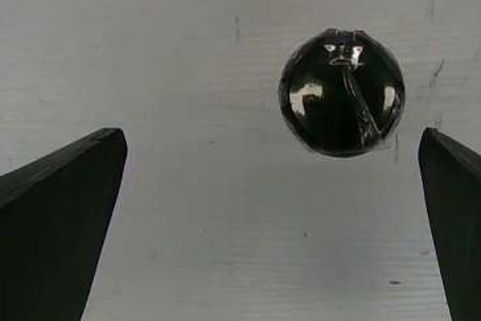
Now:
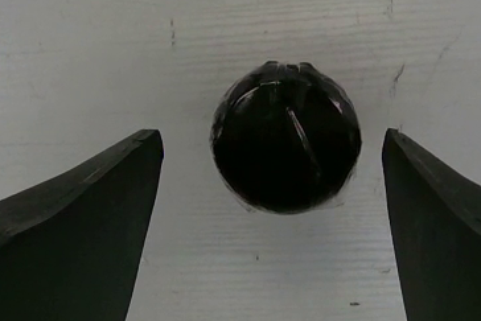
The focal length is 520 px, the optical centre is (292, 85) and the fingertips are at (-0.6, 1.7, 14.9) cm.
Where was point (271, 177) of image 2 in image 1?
[329, 123]
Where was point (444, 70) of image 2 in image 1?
out of view
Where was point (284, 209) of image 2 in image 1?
[342, 150]
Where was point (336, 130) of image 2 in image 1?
[384, 86]
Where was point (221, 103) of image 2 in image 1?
[288, 63]
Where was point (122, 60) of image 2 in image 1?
[192, 51]
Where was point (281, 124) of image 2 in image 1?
[337, 82]
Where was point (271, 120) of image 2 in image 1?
[330, 77]
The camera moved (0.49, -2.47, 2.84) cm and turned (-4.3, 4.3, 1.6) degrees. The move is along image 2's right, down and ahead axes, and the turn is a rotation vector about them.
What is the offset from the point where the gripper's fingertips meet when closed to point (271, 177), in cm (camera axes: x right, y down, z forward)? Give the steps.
In image 1: (329, 123)
Lens distortion: small
Corrected for the turn = (329, 123) rotated by (4.3, -4.3, -1.6) degrees = (290, 83)
Shift in y = 83 - 177 = -94 px
Pixels from centre = 83 - 85 = -2 px
Depth = (focal length * move down - pixels from centre * move ahead) / shift = (520 * (-2.47) - (-2) * 2.84) / (-94) = (-1284.4 - (-5.68)) / (-94) = -1278.72 / (-94) = 13.6 cm
Right of the camera = (x - centre x) * depth / focal length = (271 - 292) * 13.6 / 520 = -0.5 cm
Down from the camera = (y - centre y) * depth / focal length = (177 - 85) * 13.6 / 520 = 2.4 cm
Offset = (right, down, depth) - fingertips = (-0.5, 2.4, 13.6) - (-0.6, 1.7, 14.9) = (0.1, 0.7, -1.3) cm
Between the fingers? yes
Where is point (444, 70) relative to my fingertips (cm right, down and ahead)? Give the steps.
In image 1: out of view, so can't triangulate
Estimated depth ≈ 24.2 cm
Right of the camera = (x - centre x) * depth / focal length = (444 - 292) * 24.2 / 520 = 7.1 cm
Down from the camera = (y - centre y) * depth / focal length = (70 - 85) * 24.2 / 520 = -0.7 cm
Offset = (right, down, depth) - fingertips = (7.1, -0.7, 24.2) - (-0.6, 1.7, 14.9) = (7.7, -2.4, 9.3) cm
Between the fingers? no
